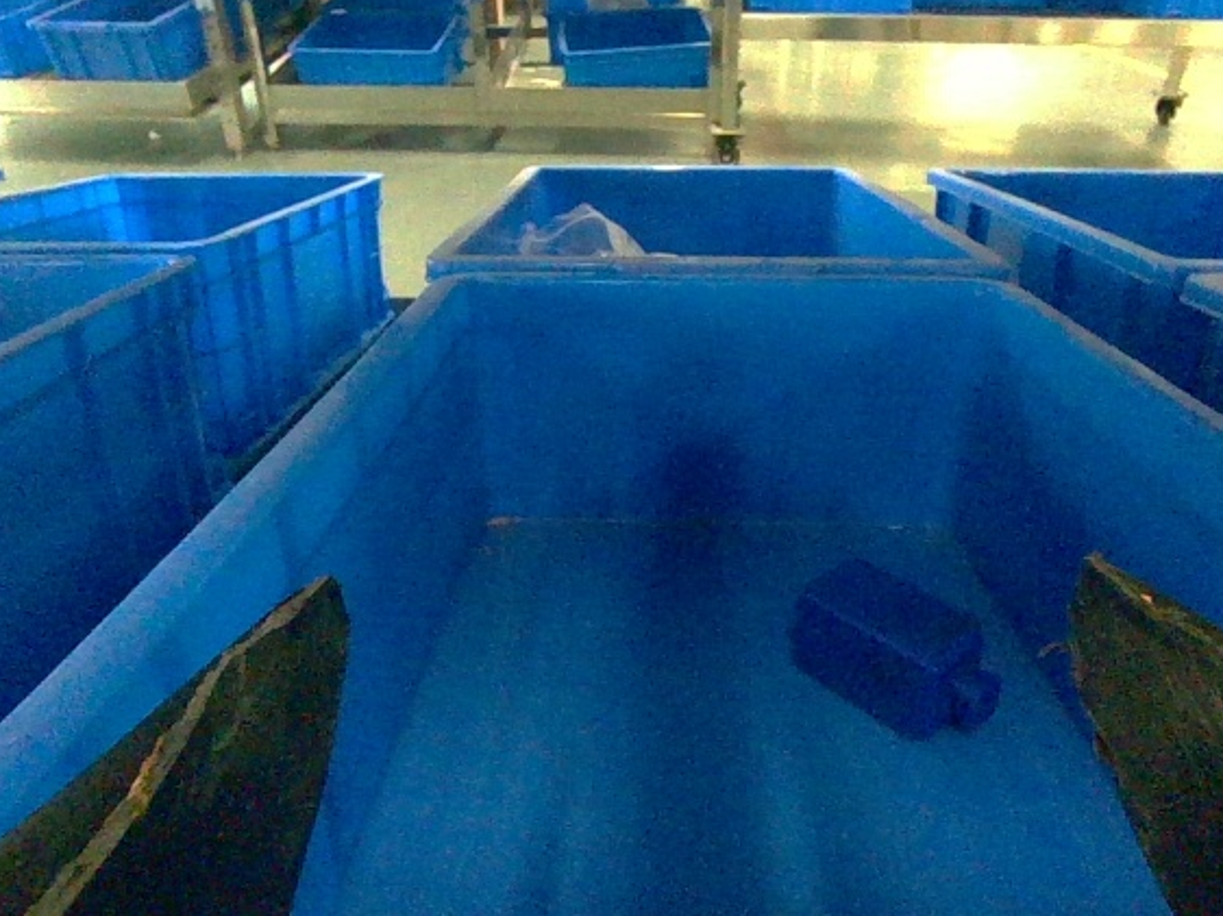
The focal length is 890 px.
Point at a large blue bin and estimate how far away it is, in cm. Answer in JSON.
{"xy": [710, 218], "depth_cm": 96.2}
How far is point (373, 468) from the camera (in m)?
0.339
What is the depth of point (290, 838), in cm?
8.7
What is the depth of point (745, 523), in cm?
54.0
